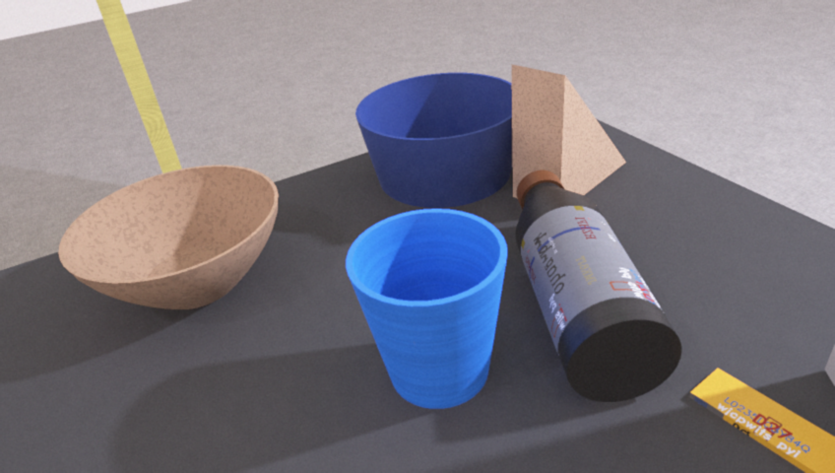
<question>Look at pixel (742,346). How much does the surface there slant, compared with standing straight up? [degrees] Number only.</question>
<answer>90</answer>
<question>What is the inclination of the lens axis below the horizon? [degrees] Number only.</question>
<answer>34</answer>
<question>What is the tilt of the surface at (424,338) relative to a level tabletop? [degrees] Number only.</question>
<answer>82</answer>
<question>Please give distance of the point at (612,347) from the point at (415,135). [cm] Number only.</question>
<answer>30.2</answer>
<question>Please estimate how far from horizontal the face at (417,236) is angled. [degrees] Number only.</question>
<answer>81</answer>
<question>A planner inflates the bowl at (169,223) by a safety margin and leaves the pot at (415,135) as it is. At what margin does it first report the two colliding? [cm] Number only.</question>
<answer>7.8</answer>
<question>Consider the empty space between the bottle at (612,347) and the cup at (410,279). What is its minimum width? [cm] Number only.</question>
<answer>2.7</answer>
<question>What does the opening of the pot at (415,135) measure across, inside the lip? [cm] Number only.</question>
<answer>12.1</answer>
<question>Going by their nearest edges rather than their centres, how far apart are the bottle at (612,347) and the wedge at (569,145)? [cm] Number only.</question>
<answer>0.8</answer>
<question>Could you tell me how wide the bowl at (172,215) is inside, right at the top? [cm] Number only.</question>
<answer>12.5</answer>
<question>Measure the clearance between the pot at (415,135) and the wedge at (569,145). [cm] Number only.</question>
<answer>0.4</answer>
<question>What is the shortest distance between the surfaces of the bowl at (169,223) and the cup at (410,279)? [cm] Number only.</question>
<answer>8.3</answer>
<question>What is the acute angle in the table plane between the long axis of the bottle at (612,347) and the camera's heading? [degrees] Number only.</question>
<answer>1</answer>
